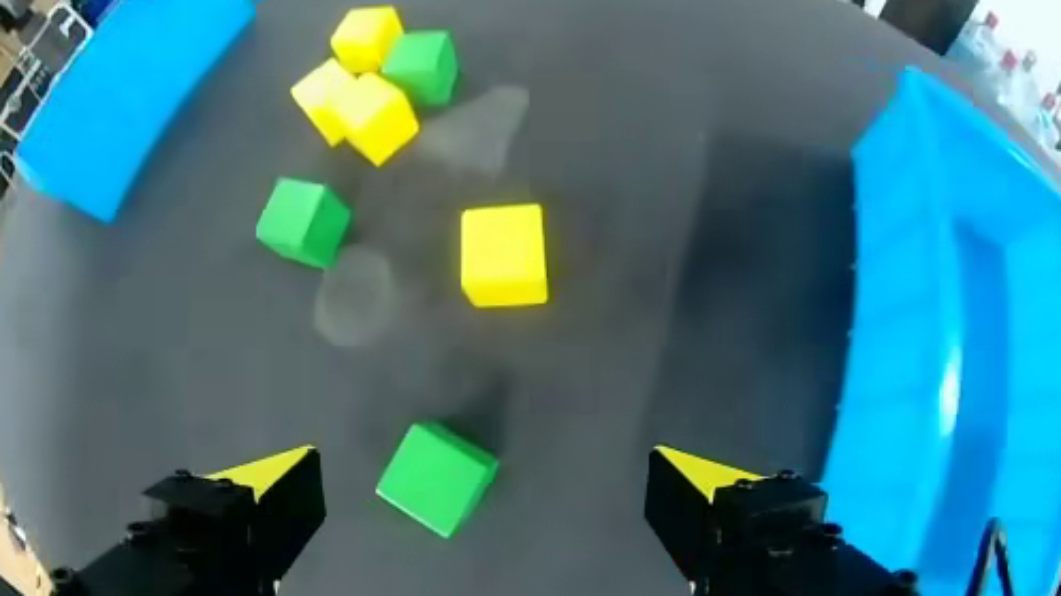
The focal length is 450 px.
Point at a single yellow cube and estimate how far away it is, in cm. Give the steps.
Location: (507, 253)
Endpoints: (459, 257), (544, 254)
Size in pixels = sqrt((544 - 459)^2 + (257 - 254)^2) = 85 px
Physical size ≈ 3.1 cm
Depth = focal length * physical size / size in pixels = 450 * 3.1 / 85 = 16.4 cm
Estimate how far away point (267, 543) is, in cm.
7.4
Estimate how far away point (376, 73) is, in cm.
23.7
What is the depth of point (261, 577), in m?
0.067
